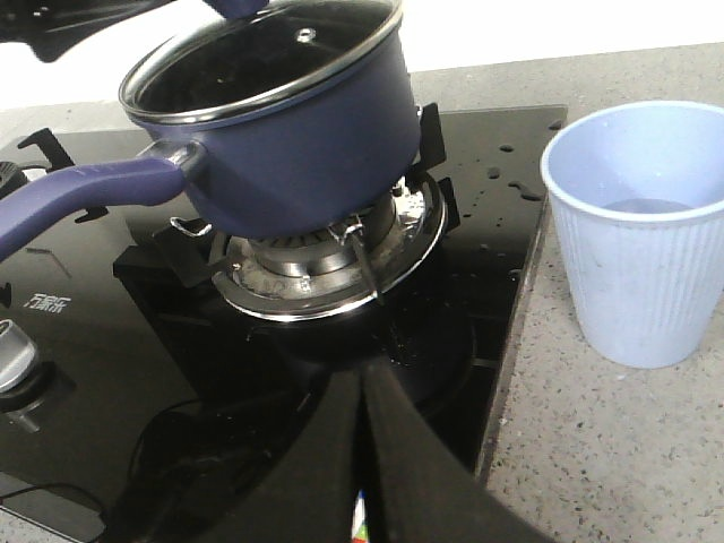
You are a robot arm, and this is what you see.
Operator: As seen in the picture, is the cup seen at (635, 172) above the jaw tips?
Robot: Yes.
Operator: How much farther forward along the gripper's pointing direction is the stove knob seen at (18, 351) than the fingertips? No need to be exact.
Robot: That'd be 24 cm.
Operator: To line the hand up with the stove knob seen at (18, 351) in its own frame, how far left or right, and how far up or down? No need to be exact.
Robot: You'd move 23 cm to the left and 12 cm down.
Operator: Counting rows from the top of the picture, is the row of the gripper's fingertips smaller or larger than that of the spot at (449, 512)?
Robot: The row number is smaller for the gripper's fingertips.
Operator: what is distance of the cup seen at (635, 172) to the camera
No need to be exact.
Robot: Depth: 26 cm.
